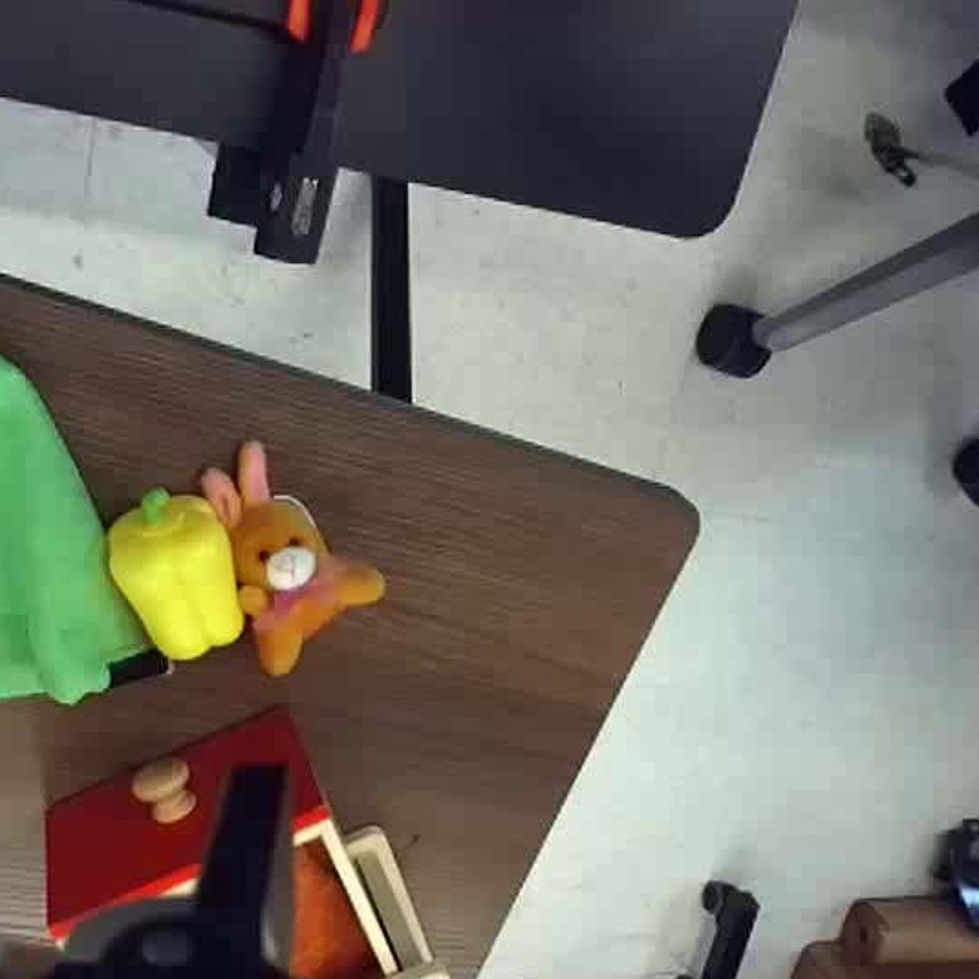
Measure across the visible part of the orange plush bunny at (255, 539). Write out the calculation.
Physical size ≈ 7.5 cm
Edges: (203, 474), (324, 625)
Size in the image = √((324 − 203)² + (625 − 474)²) = 193 px
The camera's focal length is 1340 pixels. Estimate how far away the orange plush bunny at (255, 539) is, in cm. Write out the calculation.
Distance from the camera = focal length × physical size ÷ size in the image = 1340 × 7.5 ÷ 193 = 52.1 cm
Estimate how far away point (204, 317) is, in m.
1.13
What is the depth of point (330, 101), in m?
0.49
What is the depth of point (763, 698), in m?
1.50
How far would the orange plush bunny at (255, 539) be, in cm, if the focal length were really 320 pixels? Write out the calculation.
Distance from the camera = focal length × physical size ÷ size in the image = 320 × 7.5 ÷ 193 = 12.4 cm
